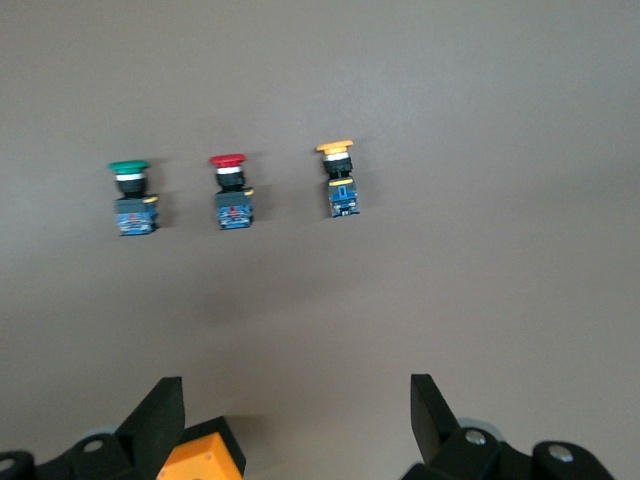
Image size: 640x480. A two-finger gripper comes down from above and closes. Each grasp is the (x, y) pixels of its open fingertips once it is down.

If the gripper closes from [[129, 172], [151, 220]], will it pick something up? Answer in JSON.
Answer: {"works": false, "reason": "too_narrow"}

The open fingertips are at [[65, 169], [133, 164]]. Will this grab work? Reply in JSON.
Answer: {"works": false, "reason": "finger_hits_object"}

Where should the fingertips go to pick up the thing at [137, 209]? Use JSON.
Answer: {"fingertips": [[131, 155], [147, 236]]}

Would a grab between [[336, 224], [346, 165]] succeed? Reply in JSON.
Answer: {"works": false, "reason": "finger_hits_object"}

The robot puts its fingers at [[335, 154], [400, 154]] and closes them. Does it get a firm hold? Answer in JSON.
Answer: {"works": false, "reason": "finger_hits_object"}

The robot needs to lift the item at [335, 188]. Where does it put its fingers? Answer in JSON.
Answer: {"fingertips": [[317, 183], [361, 173]]}

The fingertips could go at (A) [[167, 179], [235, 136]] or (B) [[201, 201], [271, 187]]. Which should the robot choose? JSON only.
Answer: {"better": "B", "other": "slips"}

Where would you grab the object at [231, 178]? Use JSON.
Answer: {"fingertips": [[209, 193], [262, 188]]}

